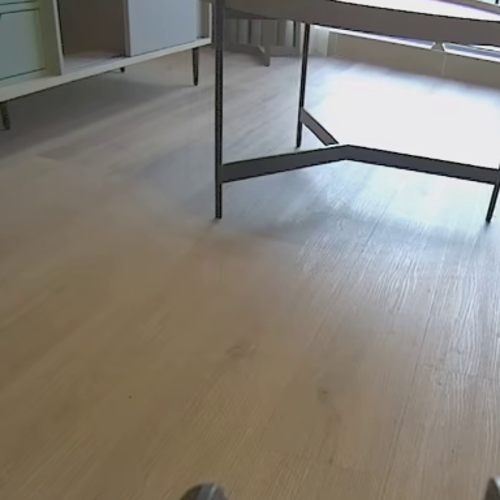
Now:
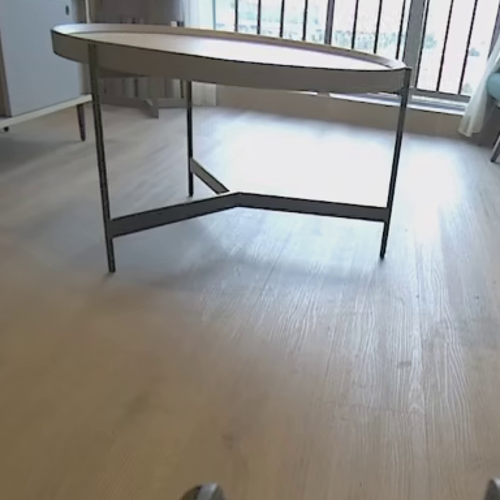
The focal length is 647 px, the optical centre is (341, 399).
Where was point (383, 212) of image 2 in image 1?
[494, 175]
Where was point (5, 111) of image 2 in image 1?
[125, 50]
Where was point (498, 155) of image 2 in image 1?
out of view
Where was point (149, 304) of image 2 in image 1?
[251, 251]
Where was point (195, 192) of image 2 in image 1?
[303, 142]
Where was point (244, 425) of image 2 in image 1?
[338, 379]
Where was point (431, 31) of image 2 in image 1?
out of view
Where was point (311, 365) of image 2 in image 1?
[408, 325]
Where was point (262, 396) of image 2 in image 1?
[357, 352]
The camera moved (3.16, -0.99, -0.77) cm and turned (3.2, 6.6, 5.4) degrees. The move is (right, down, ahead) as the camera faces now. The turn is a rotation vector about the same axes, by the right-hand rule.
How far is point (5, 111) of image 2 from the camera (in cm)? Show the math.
In image 1: (125, 50)
Lens distortion: too large to triangulate
Depth by eye ≈ 197.1 cm
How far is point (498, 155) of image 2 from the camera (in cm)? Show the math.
In image 1: out of view, so can't triangulate
Depth by eye ≈ 313.5 cm
